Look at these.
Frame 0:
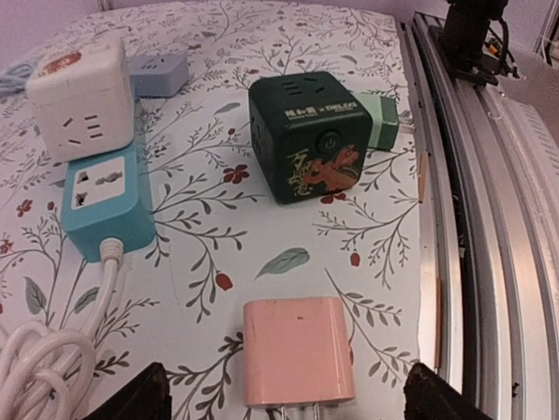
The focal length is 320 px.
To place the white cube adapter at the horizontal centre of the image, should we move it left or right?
right
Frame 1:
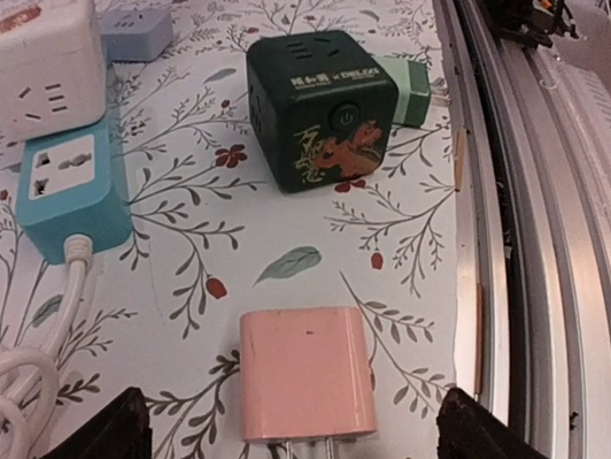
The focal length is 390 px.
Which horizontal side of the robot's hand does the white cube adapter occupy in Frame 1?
left
